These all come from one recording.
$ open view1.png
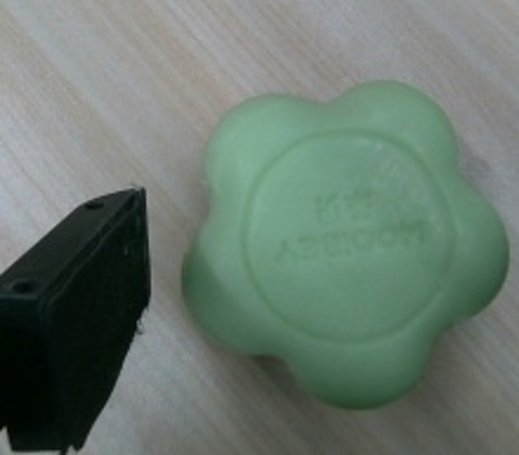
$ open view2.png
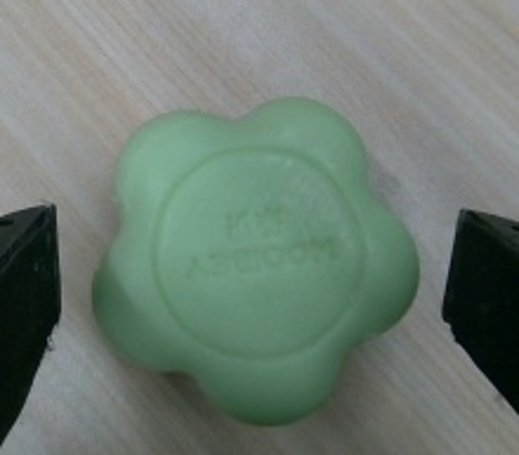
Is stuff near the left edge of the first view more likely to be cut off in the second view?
yes

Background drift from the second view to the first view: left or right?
right

